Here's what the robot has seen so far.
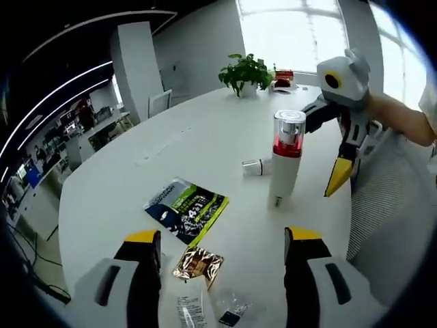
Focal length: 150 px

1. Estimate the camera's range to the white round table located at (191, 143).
Maybe 49 cm.
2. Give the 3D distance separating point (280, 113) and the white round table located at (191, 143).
About 38 cm, straight-line.
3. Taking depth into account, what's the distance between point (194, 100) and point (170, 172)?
approx 99 cm
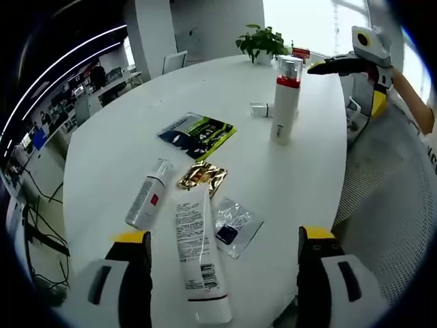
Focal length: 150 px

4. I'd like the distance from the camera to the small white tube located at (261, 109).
Its depth is about 33 cm.
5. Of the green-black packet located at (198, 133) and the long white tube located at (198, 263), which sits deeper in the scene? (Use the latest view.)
The green-black packet is farther.
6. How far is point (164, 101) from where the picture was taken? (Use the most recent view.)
Somewhere near 47 cm.
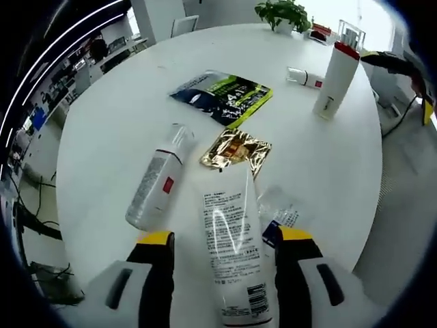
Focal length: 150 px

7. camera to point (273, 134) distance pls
About 17 cm.
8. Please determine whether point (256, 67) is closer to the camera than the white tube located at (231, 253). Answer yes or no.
no
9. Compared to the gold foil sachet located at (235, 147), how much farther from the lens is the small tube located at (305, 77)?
My estimate is 5 cm.
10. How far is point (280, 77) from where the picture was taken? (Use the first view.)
Looks like 129 cm.
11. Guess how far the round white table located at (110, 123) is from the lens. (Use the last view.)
Depth: 23 cm.
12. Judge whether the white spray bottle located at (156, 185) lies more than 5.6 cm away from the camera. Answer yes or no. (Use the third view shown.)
yes
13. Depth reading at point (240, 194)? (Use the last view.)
About 12 cm from the camera.
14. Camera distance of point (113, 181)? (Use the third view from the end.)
It's about 39 cm away.
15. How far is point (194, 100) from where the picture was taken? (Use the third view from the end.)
Somewhere near 117 cm.
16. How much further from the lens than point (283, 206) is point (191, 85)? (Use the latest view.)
The gap is 11 cm.
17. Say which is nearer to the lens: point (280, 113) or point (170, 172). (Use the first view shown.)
The closer one is point (280, 113).
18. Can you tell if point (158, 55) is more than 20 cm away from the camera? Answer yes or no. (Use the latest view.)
yes
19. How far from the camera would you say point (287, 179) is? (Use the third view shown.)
14 cm from the camera.
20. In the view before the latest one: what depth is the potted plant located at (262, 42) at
Around 68 cm.
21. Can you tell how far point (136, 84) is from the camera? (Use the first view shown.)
It's about 201 cm away.
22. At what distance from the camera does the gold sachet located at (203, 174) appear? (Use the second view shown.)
Close to 23 cm.
